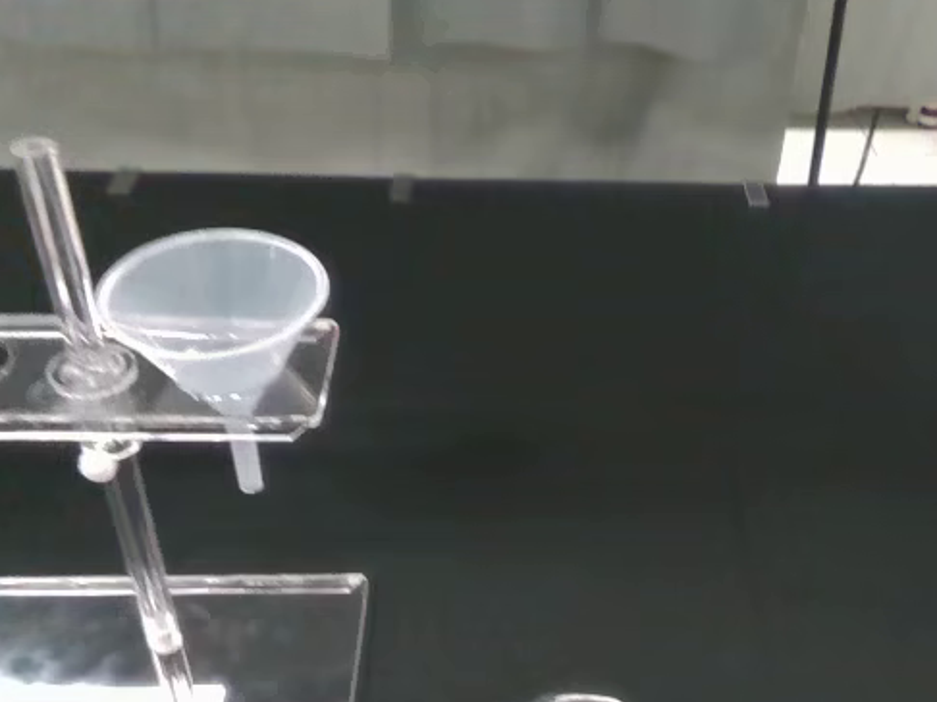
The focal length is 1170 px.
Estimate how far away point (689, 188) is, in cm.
104.5
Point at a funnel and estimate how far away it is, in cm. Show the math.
Location: (213, 303)
Endpoints: (178, 385), (319, 263)
Size in pixels = √((319 - 178)² + (385 - 263)²) = 186 px
Real size ≈ 7.7 cm
Distance from the camera = focal length · real size / size in pixels = 1170 · 7.7 / 186 = 48.4 cm
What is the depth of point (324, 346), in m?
0.522
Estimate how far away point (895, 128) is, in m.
2.806
